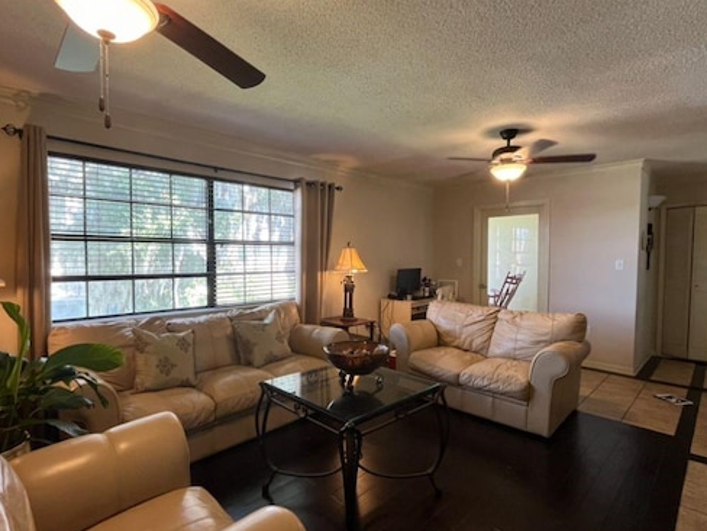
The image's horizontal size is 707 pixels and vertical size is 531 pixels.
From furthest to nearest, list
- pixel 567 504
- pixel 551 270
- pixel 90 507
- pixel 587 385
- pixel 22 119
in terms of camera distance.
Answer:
pixel 551 270 → pixel 587 385 → pixel 22 119 → pixel 567 504 → pixel 90 507

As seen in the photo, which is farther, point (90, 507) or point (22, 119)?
point (22, 119)

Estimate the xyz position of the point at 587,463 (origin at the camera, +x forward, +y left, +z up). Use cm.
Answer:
(261, -152, -129)

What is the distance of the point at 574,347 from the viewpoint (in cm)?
307

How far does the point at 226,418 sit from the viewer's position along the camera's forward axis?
105 inches

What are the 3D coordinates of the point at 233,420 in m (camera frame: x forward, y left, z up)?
(2.71, 0.82, -1.06)

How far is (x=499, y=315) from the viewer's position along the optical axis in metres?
3.62

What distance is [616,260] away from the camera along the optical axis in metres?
4.55

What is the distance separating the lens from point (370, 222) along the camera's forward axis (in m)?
5.21

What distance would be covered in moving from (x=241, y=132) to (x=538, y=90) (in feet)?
7.78

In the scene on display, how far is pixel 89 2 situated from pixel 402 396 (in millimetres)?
2128

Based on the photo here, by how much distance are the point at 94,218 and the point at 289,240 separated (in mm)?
1864

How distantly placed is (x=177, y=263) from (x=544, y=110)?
10.4 ft

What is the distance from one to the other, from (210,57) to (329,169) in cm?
312

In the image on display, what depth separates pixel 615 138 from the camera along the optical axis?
3.58m

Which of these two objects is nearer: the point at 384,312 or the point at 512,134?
the point at 512,134

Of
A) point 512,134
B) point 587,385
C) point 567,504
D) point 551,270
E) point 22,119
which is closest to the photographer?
point 567,504

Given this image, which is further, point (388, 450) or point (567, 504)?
point (388, 450)

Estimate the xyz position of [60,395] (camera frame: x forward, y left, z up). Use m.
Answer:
(1.83, 1.37, -0.61)

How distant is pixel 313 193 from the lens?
4.34m

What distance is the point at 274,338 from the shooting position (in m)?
3.28

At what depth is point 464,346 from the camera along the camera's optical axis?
12.2 ft

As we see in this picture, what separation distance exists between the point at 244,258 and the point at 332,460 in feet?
7.10
